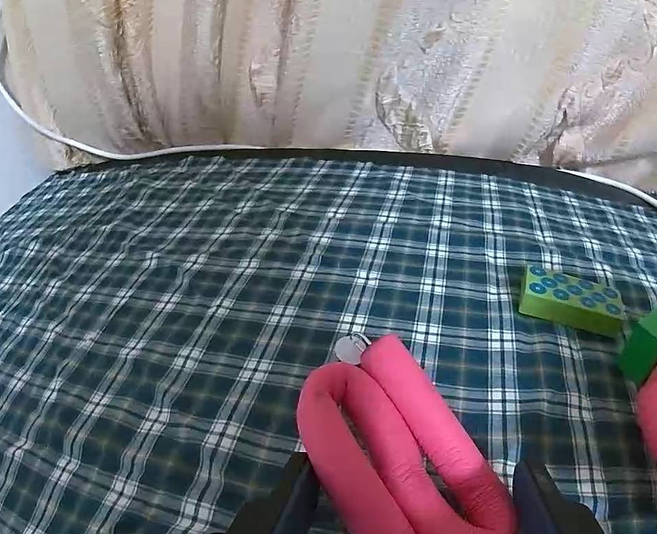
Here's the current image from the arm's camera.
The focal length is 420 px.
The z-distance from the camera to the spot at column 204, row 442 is seventeen centimetres.
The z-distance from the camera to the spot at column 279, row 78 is forty-three centimetres.
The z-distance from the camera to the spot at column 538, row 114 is thirty-six centimetres.
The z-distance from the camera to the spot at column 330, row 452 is ten centimetres.
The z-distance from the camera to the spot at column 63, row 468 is sixteen centimetres.
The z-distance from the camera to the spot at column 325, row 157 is forty-four centimetres.
